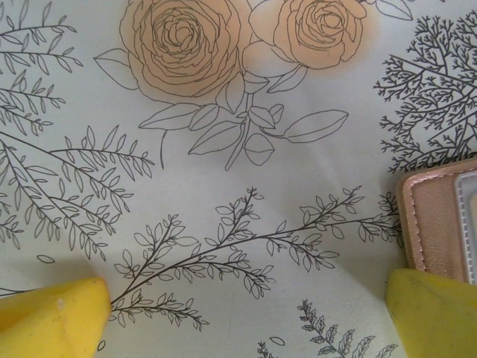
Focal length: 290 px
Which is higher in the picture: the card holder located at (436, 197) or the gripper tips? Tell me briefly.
The card holder located at (436, 197) is higher in the picture.

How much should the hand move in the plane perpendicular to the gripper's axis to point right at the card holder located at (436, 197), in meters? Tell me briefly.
Move 0.059 meters right and 0.028 meters up.

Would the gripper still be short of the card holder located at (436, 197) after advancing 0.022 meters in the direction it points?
no

